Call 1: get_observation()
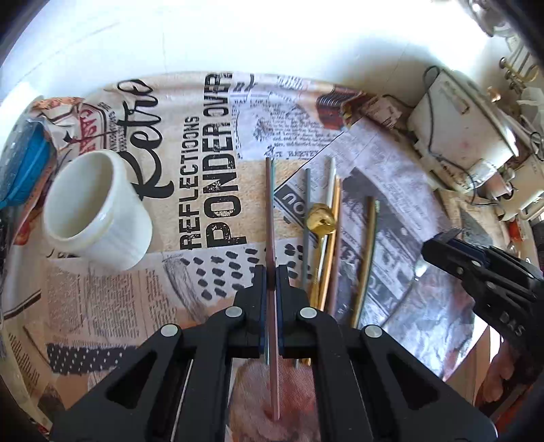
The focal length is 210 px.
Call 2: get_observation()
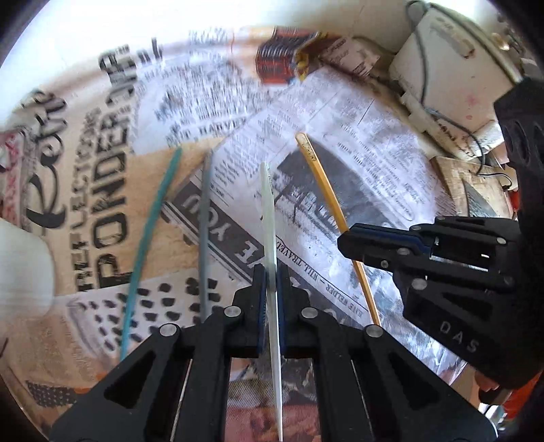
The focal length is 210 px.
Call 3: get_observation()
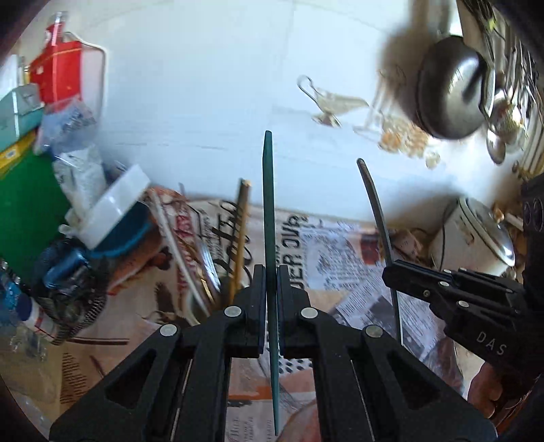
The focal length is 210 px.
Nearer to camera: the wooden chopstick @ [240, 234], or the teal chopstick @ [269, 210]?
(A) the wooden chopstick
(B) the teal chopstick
(B)

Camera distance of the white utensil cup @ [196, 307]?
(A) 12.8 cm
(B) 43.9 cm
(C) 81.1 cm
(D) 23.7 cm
(D)

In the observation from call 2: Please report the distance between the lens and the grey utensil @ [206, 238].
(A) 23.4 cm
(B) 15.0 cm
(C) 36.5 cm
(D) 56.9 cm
(B)

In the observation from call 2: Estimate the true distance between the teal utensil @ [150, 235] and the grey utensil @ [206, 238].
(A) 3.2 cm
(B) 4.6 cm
(B)

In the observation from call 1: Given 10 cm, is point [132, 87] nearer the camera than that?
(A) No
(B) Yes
(A)

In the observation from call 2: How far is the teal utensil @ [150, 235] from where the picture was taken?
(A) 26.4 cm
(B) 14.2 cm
(B)

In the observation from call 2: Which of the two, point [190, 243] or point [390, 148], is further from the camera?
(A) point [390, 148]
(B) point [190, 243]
(A)

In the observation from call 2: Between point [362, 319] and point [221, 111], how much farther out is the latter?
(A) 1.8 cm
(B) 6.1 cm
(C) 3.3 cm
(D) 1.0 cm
(C)

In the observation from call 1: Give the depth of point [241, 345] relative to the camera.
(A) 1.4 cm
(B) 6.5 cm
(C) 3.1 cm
(B)

